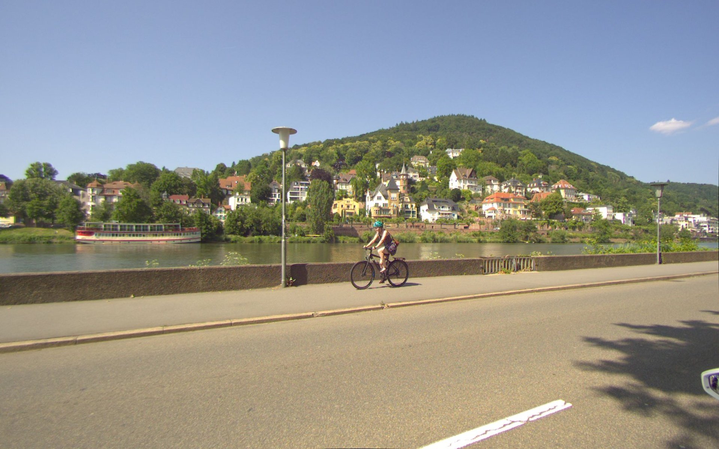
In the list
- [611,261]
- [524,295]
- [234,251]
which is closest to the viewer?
[524,295]

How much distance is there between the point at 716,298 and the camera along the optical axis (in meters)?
8.78

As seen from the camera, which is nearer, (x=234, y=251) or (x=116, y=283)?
(x=116, y=283)

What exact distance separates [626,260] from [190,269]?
20.1 m

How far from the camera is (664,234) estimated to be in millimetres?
22978

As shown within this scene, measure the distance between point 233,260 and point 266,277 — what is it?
1.36 meters

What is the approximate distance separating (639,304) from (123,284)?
36.4ft

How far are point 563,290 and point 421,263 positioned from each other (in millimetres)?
4091

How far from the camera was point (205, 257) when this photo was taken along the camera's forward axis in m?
9.89

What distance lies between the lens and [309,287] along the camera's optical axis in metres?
9.28

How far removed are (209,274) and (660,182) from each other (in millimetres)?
23118

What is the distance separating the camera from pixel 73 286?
24.6 ft

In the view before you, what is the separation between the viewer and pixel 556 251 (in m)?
15.9

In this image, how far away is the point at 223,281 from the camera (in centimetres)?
896

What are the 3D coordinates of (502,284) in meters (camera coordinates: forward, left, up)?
(10.42, -3.96, -1.55)

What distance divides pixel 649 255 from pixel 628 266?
15.8ft

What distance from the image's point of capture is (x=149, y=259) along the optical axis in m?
9.38

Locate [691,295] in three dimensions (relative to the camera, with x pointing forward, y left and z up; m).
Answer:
(9.20, -8.22, -1.64)

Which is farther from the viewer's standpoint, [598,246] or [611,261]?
[598,246]

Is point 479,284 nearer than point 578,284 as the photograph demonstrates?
Yes

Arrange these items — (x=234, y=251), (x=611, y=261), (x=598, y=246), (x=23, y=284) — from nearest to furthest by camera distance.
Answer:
(x=23, y=284)
(x=234, y=251)
(x=611, y=261)
(x=598, y=246)

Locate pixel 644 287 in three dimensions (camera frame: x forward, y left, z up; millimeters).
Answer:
(10624, -8130, -1687)

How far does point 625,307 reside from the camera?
7.61 meters
